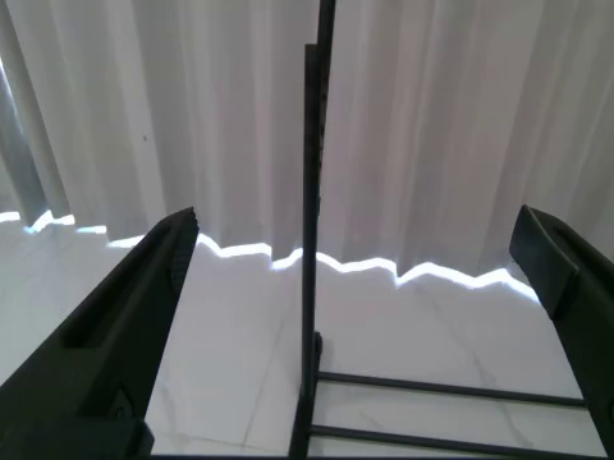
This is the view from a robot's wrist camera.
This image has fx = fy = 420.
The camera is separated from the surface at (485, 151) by 1092mm.
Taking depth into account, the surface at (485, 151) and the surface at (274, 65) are 597mm apart.
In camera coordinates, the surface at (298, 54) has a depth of 1045mm.
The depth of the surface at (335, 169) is 1180mm.
